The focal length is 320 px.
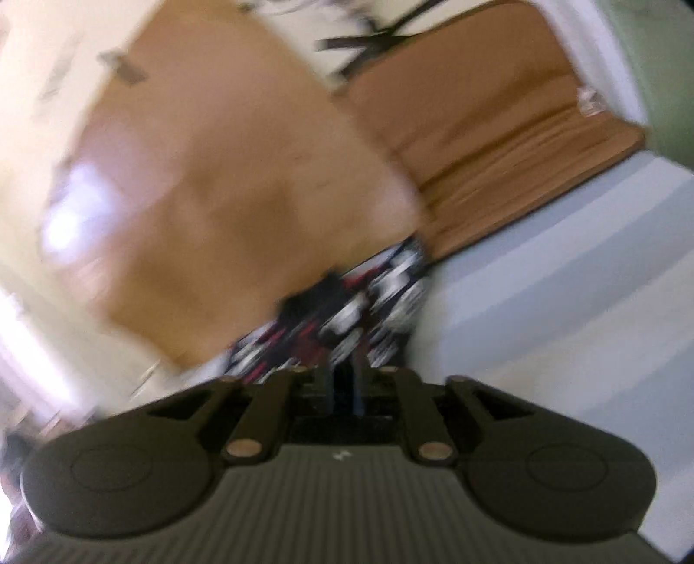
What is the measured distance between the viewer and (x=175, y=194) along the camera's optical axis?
44.9 cm

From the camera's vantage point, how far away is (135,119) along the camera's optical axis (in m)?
0.374

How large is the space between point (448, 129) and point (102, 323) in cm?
84.1

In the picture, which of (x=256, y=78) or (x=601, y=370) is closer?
(x=601, y=370)

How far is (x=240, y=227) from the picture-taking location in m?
0.472

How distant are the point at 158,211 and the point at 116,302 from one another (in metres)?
0.292

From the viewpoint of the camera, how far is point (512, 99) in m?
0.287

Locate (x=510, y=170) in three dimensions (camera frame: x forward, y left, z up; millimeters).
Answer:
(327, -188, 145)

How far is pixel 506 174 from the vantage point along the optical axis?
1.077 feet

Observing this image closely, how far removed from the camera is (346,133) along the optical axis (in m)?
0.365

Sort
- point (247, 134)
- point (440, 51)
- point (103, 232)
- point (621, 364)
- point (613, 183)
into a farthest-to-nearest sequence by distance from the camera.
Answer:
point (103, 232), point (247, 134), point (440, 51), point (613, 183), point (621, 364)

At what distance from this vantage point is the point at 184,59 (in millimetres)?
315

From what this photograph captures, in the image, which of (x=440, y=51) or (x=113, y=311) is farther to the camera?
(x=113, y=311)

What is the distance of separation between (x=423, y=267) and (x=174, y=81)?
0.424 metres

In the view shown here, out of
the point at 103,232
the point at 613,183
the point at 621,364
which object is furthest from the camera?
the point at 103,232

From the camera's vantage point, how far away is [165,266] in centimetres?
53.8

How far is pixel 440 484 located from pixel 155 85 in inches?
21.29

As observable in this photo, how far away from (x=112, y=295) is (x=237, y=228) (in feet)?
1.298

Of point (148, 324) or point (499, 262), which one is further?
point (148, 324)

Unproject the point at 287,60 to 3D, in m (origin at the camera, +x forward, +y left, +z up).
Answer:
(0.315, 0.076, 0.284)

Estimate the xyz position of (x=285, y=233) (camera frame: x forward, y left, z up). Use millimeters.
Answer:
(468, 95, 90)

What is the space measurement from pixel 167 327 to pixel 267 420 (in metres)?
0.685

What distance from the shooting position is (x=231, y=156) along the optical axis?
0.403m
